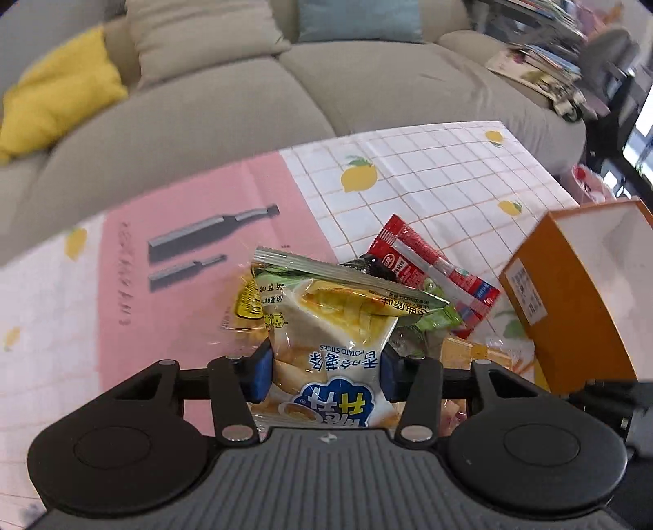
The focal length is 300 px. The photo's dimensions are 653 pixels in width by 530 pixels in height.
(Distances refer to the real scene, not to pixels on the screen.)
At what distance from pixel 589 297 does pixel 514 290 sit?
10.9 centimetres

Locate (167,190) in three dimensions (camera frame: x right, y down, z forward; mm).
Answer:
(-244, -125, 402)

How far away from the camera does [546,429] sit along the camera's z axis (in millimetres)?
49

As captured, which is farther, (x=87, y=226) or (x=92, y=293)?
(x=87, y=226)

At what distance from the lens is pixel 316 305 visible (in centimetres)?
13.2

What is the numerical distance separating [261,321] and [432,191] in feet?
0.972

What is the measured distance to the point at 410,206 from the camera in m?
0.384

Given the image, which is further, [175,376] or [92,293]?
[92,293]

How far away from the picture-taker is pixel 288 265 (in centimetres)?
14.2

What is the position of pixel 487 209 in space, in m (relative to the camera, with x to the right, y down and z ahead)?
(0.227, -0.092, 0.389)

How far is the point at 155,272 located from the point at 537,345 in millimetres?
445

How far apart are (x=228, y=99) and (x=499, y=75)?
3.008ft

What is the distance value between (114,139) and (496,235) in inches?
28.65

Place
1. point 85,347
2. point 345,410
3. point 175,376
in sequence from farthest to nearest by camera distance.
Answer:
point 85,347 → point 345,410 → point 175,376

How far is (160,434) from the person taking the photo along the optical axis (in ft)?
0.176

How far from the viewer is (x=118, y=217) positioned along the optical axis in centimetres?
37.4

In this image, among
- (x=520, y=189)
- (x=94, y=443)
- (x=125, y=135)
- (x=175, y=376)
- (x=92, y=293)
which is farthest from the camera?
(x=125, y=135)

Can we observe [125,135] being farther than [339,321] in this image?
Yes

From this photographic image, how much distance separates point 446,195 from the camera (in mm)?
401

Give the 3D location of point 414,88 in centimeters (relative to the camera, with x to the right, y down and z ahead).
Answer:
(19.7, -42.2, 58.4)

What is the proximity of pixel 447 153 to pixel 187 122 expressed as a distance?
485mm

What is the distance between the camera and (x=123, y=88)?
1.927 feet

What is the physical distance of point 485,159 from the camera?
46.0cm
